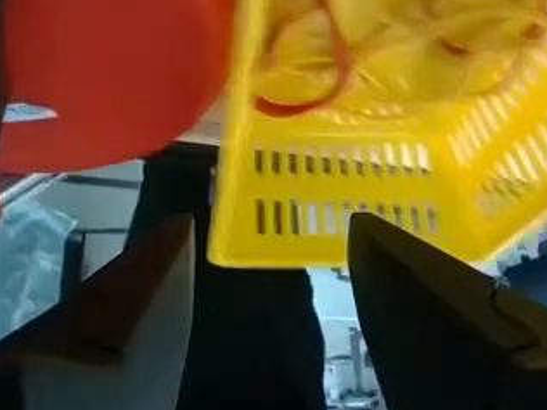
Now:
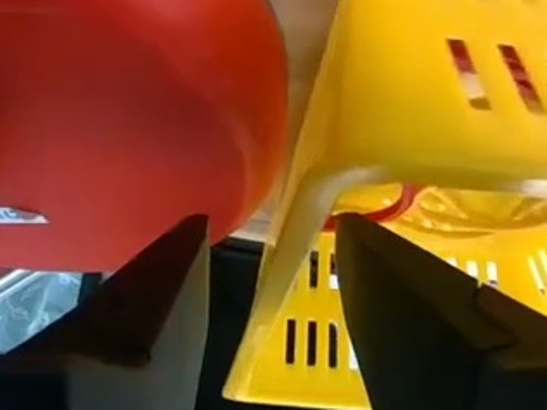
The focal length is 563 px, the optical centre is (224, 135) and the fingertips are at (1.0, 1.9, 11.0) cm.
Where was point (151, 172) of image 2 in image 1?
[139, 53]
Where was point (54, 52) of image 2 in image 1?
out of view
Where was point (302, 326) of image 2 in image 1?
[268, 204]
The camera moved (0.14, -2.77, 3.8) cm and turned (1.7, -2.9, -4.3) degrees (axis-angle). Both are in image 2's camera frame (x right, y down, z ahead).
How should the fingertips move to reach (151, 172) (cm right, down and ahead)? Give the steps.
Match in image 1: (139, 53)
Lens distortion: small
Without the rotation = (139, 53) rotated by (-1.7, 2.9, 4.3) degrees = (174, 65)
Parallax in y = 65 − 172 = -107 px
Pixels from centre = 65 − 135 = -70 px
Depth = (focal length × move down − pixels from centre × move ahead) / parallax = (563 × (-2.77) − (-70) × 3.8) / (-107) = (-1559.51 − (-266)) / (-107) = -1293.51 / (-107) = 12.1 cm
Right of the camera = (x − centre x) × depth / focal length = (151 − 224) × 12.1 / 563 = -1.6 cm
Down from the camera = (y − centre y) × depth / focal length = (172 − 135) × 12.1 / 563 = 0.8 cm
Offset = (right, down, depth) − fingertips = (-1.6, 0.8, 12.1) − (1.0, 1.9, 11.0) = (-2.6, -1.1, 1.1) cm
Between the fingers? maybe
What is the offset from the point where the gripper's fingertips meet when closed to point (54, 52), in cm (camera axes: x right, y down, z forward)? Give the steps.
Match in image 1: out of view, so can't triangulate
Depth ≈ 9.3 cm
Right of the camera = (x − centre x) × depth / focal length = (54 − 224) × 9.3 / 563 = -2.8 cm
Down from the camera = (y − centre y) × depth / focal length = (52 − 135) × 9.3 / 563 = -1.4 cm
Offset = (right, down, depth) − fingertips = (-2.8, -1.4, 9.3) − (1.0, 1.9, 11.0) = (-3.8, -3.3, -1.7) cm
Between the fingers? no
